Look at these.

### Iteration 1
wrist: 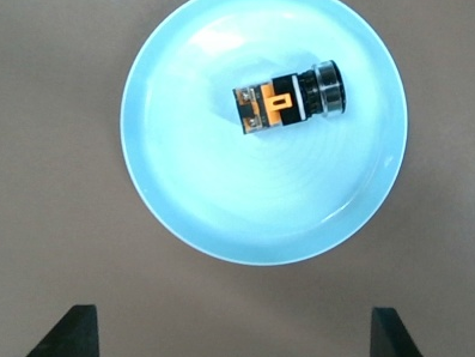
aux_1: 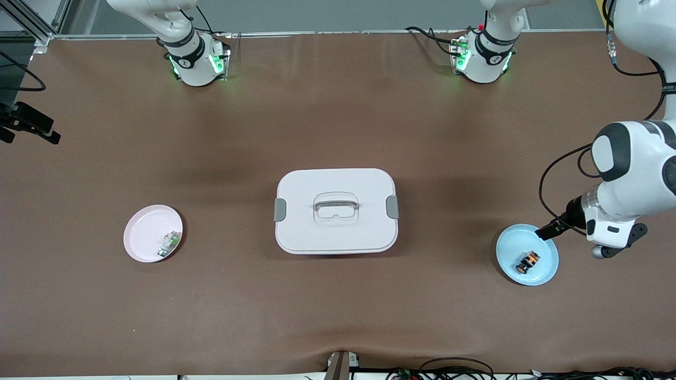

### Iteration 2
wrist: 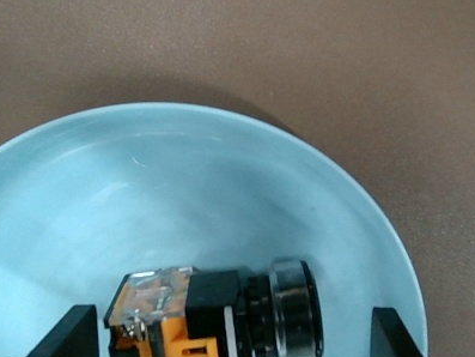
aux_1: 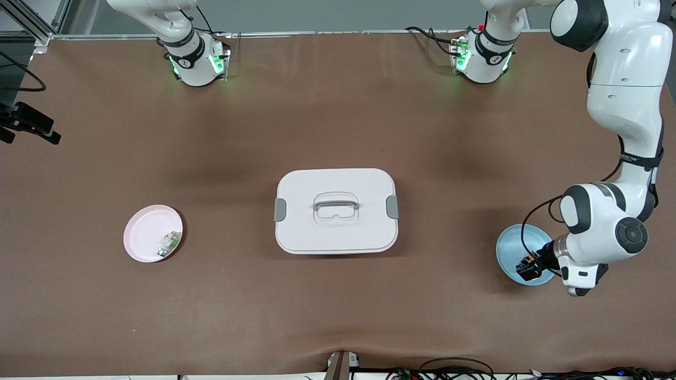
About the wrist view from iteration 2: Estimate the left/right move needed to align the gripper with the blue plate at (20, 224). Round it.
left by 0.08 metres
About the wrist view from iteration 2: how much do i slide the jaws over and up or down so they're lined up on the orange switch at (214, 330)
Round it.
left by 0.00 metres, up by 0.01 metres
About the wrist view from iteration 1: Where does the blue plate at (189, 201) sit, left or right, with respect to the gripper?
left
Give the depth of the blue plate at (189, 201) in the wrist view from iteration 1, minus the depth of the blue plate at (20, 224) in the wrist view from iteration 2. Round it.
0.16 metres
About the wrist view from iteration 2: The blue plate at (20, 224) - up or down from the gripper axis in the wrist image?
up
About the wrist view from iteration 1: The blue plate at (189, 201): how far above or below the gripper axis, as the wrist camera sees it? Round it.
up by 0.02 metres
